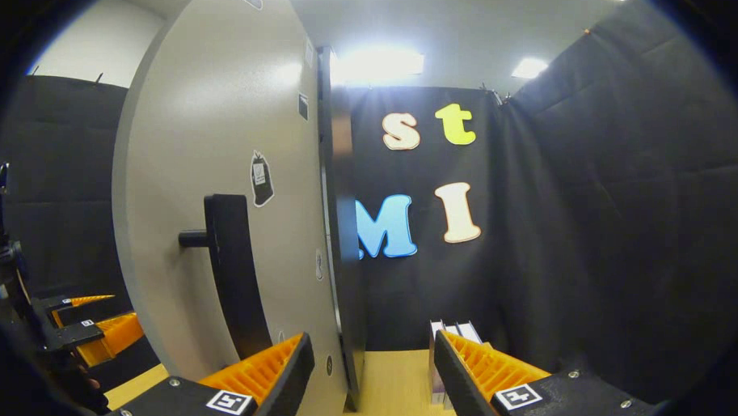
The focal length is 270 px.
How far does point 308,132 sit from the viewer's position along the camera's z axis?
37.1 centimetres

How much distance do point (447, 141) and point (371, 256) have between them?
0.732 meters

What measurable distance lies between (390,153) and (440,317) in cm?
83.9

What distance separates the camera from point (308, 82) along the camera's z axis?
0.380m

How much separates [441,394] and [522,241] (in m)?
0.706

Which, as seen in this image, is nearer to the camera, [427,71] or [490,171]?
[490,171]

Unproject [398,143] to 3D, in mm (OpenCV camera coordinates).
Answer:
(140, -353, 1204)

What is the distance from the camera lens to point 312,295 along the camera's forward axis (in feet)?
1.051

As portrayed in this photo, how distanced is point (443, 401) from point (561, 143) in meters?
1.017

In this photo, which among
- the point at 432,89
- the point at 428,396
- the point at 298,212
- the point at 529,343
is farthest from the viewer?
the point at 432,89

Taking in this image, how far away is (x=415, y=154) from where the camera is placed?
1.173 metres

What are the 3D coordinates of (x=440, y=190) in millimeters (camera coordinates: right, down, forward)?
(311, -87, 1080)

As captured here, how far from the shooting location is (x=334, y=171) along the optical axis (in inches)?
16.87

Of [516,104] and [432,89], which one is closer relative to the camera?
[516,104]

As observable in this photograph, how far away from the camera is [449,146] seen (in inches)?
46.58

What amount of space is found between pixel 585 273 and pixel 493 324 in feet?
1.462

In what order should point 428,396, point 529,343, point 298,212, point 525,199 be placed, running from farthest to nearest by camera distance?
point 525,199 > point 529,343 > point 428,396 > point 298,212

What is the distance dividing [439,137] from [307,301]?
113.1cm

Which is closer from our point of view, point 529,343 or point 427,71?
point 529,343

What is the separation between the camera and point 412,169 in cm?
113.9

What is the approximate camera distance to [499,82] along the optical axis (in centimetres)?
143.2

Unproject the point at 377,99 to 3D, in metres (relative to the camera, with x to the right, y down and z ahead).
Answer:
(0.046, -0.697, 1.345)

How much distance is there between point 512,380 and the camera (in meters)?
0.070
